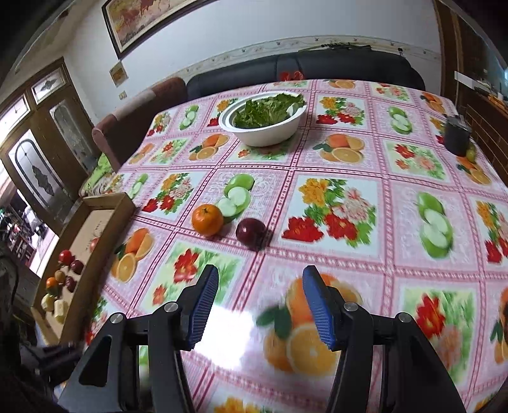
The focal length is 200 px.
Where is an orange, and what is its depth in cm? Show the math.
Location: (207, 219)
Edge pixels: (200, 205), (214, 236)
Apparent span = √((214 - 200)² + (236 - 205)²) = 34 px
True span ≈ 3.7 cm
Distance = focal length × true span / apparent span = 200 × 3.7 / 34 = 21.8 cm
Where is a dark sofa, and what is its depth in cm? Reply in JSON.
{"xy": [317, 68], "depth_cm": 94.2}
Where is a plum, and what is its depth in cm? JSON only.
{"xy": [250, 231], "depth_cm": 18.3}
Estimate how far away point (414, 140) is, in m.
0.238
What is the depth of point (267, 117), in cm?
28.3
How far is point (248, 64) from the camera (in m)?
1.122
